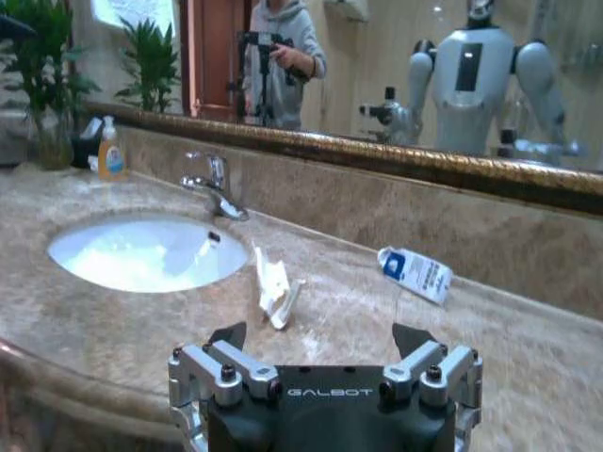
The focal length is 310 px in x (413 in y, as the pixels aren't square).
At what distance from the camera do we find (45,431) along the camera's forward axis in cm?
36.0

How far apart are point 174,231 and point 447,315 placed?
2.034 feet

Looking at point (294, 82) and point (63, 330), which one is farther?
point (294, 82)

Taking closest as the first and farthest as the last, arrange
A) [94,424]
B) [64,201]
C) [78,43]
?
1. [94,424]
2. [64,201]
3. [78,43]

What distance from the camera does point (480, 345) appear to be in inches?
16.76

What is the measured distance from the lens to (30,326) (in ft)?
1.291

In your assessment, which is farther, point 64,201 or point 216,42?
point 216,42

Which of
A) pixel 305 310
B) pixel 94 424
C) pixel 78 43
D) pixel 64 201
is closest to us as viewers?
pixel 94 424

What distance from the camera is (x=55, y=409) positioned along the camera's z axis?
1.112 ft

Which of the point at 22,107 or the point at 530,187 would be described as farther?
the point at 22,107

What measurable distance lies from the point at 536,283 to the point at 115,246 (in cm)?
83.0

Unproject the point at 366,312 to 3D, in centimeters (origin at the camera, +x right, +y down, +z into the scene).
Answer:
(9.6, 9.3, 47.7)

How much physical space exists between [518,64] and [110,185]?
4.814ft

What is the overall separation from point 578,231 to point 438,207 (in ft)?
0.699

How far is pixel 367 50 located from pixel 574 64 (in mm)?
1567

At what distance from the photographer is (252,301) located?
1.567 ft

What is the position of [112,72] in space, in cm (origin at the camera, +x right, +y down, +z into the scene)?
(-90.4, -56.3, 144.4)

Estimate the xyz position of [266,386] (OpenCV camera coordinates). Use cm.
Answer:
(-1.6, 4.8, 12.7)

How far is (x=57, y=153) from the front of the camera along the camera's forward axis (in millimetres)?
1076

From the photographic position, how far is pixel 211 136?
0.909 m

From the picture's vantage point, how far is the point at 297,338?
41.1 cm

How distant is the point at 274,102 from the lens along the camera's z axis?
5.893ft

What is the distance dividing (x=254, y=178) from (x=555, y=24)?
8.266 ft
